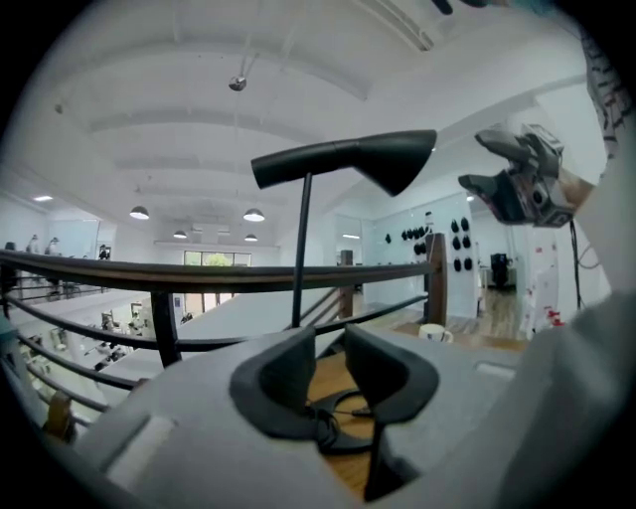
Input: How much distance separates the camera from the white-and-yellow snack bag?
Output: I'd need a view that shows the white-and-yellow snack bag, and this one doesn't.
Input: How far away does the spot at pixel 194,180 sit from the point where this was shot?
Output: The spot at pixel 194,180 sits about 11.5 feet away.
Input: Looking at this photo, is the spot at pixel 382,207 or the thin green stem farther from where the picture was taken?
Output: I don't see the thin green stem anywhere in the frame.
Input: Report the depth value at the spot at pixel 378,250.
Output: It's roughly 14.1 feet from the lens.
